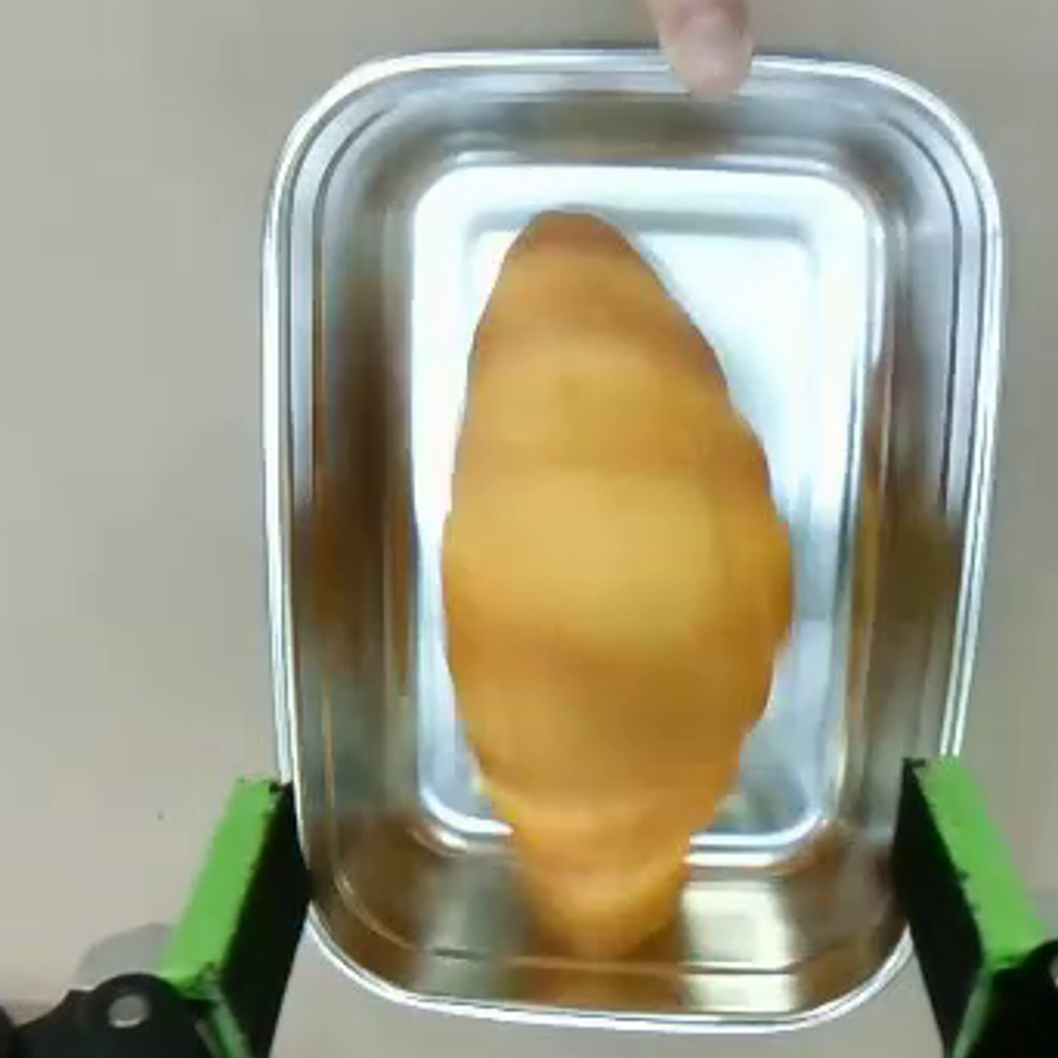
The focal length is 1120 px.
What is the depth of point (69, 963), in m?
0.291
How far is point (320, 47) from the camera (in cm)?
23.2
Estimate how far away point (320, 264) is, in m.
0.198
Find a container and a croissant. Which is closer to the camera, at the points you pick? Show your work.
Container: pixel (812, 211), depth: about 22.3 cm
Croissant: pixel (620, 567), depth: about 17.4 cm
Depths: 17.4 < 22.3
Closer: croissant
